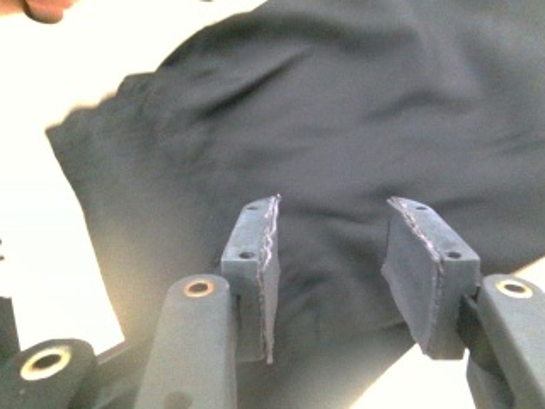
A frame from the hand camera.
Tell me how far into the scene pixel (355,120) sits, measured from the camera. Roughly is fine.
20cm.
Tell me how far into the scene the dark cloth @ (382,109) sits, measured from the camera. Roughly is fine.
20cm.
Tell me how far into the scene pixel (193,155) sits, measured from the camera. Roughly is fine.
20cm.
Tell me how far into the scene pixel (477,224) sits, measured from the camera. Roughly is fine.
16cm.
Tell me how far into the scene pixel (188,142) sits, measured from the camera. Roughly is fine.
21cm.
